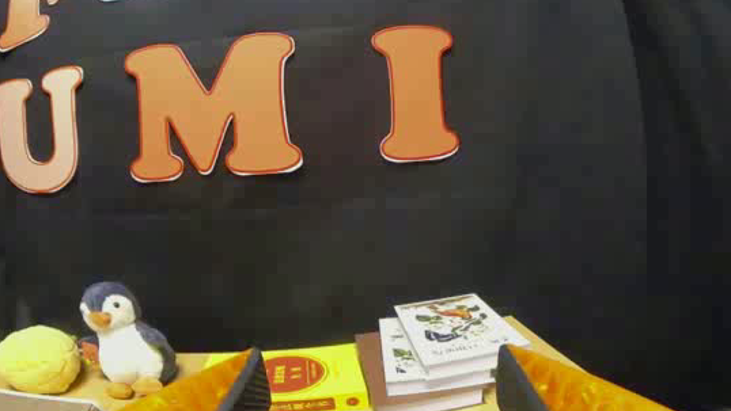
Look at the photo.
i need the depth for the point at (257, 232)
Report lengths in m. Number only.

0.866

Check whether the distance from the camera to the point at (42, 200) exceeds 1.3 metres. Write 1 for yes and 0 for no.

0

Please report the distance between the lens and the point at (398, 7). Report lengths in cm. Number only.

84.7

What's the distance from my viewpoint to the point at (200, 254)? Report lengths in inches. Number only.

33.8

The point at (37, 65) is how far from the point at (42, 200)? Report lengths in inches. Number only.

14.1

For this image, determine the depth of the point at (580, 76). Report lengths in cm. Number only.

89.3

